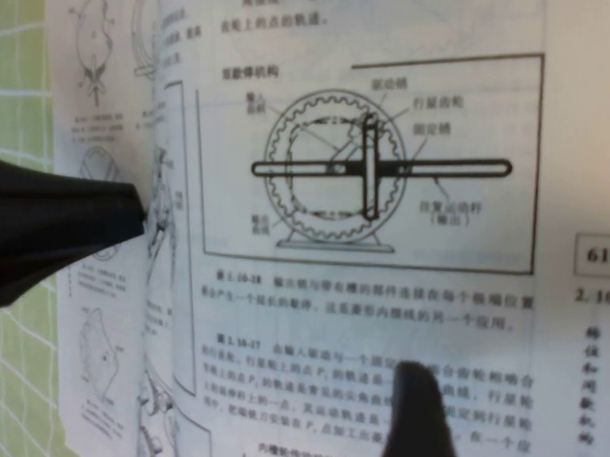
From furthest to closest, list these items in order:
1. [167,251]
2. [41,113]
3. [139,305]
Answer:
[41,113] → [139,305] → [167,251]

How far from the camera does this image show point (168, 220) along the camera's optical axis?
0.22 meters

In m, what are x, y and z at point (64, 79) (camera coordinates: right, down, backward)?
(-0.124, -0.077, -0.320)

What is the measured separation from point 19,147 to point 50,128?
0.06 m

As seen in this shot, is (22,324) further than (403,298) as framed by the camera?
Yes

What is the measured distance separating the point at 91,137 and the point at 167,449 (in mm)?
156

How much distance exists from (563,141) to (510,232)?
2.3 cm

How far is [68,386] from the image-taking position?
1.189 ft

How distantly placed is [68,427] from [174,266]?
210 millimetres

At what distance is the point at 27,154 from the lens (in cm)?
37.7

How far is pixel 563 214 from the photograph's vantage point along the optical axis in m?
0.13

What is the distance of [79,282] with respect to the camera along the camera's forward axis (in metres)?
0.33

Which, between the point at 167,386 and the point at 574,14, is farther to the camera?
the point at 167,386

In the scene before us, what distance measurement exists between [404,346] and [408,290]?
0.01 meters

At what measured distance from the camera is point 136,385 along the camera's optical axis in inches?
11.64

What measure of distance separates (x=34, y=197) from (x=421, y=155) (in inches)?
6.32

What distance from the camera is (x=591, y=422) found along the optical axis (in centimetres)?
13.4

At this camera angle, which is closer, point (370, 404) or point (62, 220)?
point (370, 404)

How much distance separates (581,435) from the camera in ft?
0.44

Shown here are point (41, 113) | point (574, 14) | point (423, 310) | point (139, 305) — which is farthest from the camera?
point (41, 113)

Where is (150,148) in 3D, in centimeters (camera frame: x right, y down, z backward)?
(-6.7, -3.4, -26.4)

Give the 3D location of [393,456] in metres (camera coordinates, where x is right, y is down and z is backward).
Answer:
(0.012, 0.032, -0.084)

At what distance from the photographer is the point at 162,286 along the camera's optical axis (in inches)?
9.16
